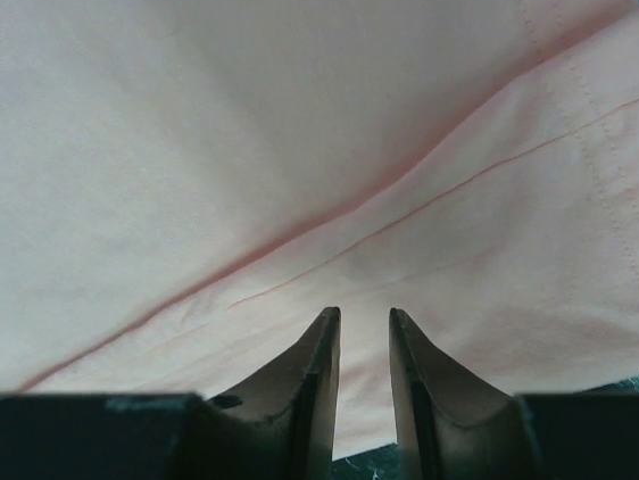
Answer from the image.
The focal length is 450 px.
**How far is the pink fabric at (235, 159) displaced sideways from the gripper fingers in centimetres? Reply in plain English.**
Approximately 4.2 cm left.

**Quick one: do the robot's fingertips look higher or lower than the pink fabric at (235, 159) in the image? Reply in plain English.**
In the image, the robot's fingertips appear lower than the pink fabric at (235, 159).

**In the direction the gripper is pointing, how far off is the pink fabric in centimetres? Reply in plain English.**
Still 4.0 cm.

